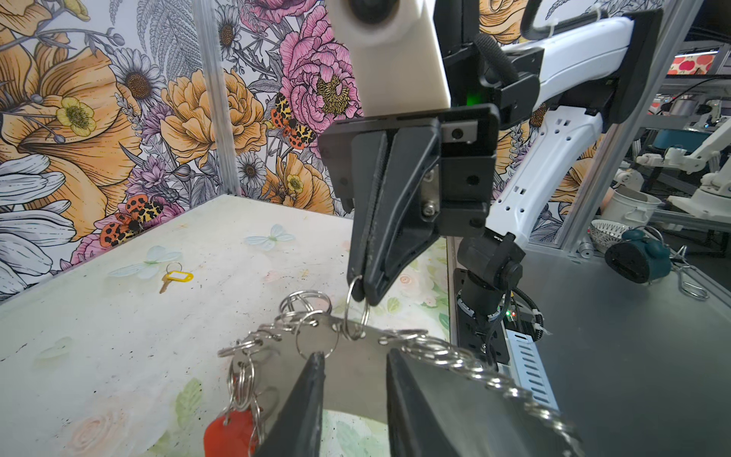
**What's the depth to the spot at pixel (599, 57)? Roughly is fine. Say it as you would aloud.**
twenty-nine centimetres

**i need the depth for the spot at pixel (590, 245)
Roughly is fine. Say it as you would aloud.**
sixty-four centimetres

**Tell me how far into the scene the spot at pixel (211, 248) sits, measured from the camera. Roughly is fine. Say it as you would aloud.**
fifty-eight centimetres

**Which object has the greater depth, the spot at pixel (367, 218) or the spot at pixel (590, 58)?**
the spot at pixel (590, 58)

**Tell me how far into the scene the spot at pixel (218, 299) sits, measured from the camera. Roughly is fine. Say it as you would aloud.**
forty-five centimetres

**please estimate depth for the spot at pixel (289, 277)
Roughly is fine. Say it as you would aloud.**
fifty-one centimetres

